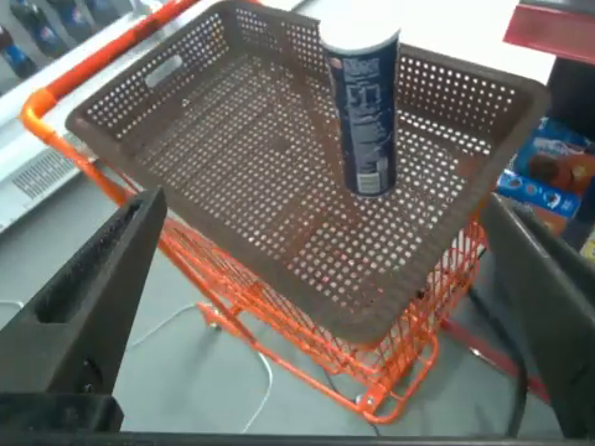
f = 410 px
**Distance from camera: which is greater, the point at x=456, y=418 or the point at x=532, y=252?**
The more distant is the point at x=456, y=418.

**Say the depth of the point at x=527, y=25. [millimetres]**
Roughly 466 millimetres.

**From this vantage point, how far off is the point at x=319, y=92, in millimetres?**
Approximately 622 millimetres.

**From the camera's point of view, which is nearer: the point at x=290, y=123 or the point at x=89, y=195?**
The point at x=290, y=123.

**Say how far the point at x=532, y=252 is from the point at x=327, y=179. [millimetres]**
Best guess: 442 millimetres.

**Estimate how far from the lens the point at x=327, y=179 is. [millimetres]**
It's about 538 millimetres away.

